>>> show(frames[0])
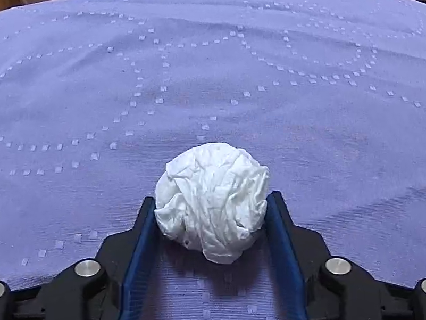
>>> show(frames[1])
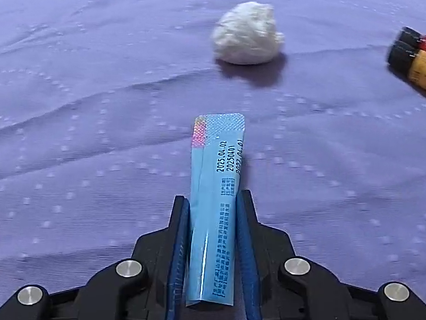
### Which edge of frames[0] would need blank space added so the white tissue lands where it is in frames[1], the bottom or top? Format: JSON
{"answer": "bottom"}

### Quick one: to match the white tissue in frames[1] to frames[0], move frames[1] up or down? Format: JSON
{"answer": "down"}

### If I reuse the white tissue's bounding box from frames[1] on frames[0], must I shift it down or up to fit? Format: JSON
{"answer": "down"}

